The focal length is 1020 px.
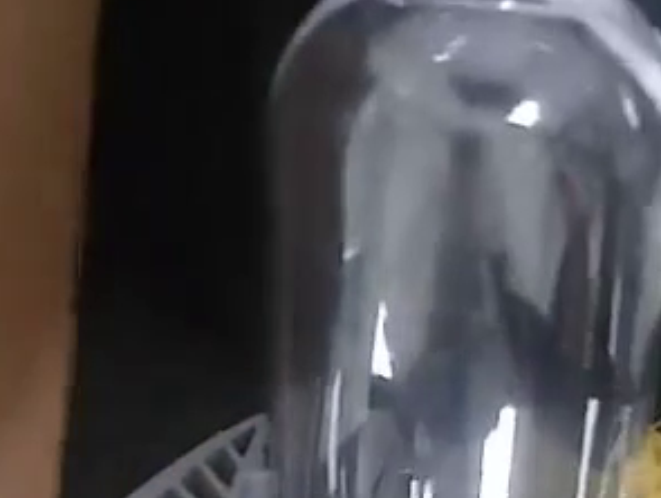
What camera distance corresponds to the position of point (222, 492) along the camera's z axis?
11.5 centimetres

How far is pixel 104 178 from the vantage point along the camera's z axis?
149 millimetres

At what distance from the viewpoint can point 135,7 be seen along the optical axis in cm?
14.2

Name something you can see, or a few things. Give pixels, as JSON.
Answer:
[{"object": "uncapped bottle", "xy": [471, 180]}]

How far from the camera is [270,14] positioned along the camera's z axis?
0.138 m
